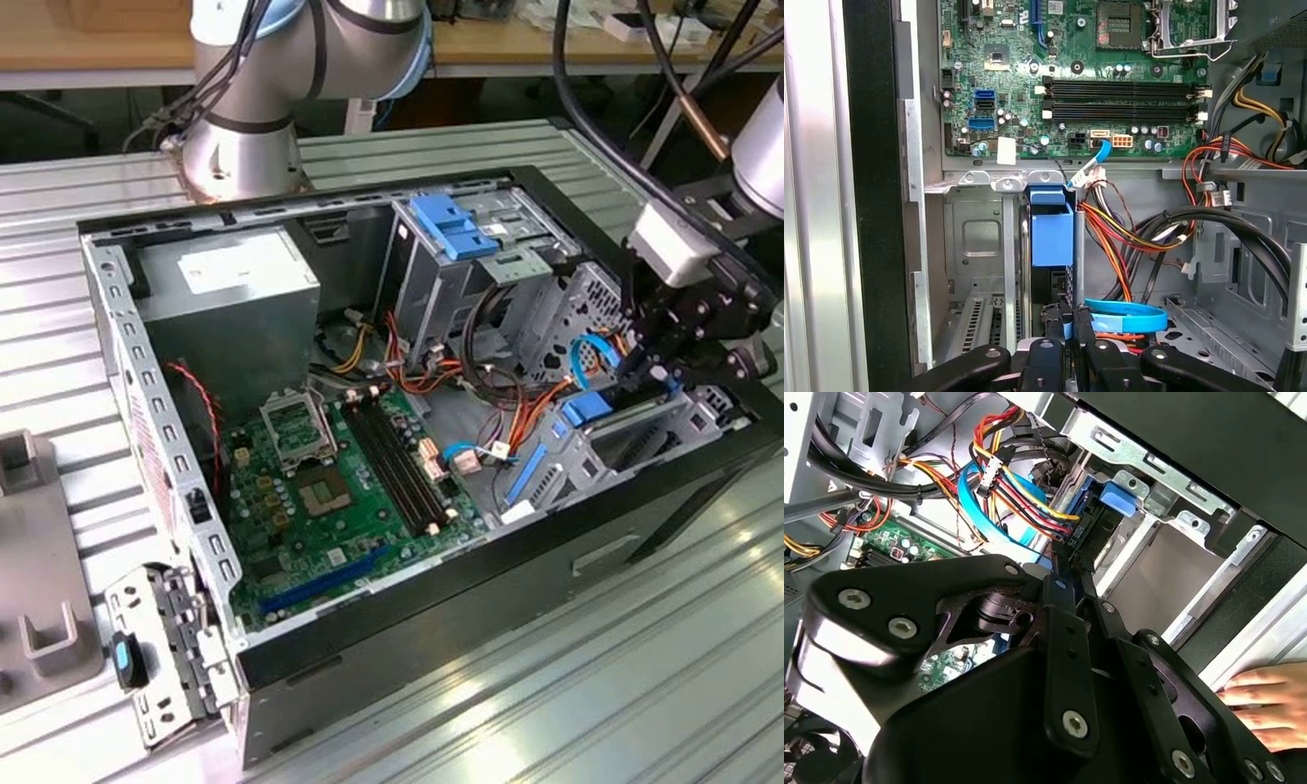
Query: the depth at the surface at column 938, row 28? (Unit: mm) Return JSON.
Result: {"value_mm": 284}
Query: What distance separates the disk at column 1051, row 237 from the camera? (Unit: mm) Return JSON.
Result: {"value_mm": 164}
Query: What is the depth value of the surface at column 1283, row 120? (Unit: mm) Return JSON.
Result: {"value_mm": 263}
Query: Estimate how far from the lens the surface at column 981, row 86 is. (Unit: mm) Return JSON.
Result: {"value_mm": 290}
Query: Which sits further from the lens, the surface at column 1302, row 208 or the surface at column 952, row 221? Return JSON.
Result: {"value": "surface at column 952, row 221"}
Query: Give me the direct distance from the disk at column 1051, row 237 to the surface at column 836, row 324. (Unit: mm) Return JSON.
Result: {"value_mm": 281}
Query: So how far away from us is the surface at column 938, row 262 in this picture? (Unit: mm) Return JSON.
Result: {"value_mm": 278}
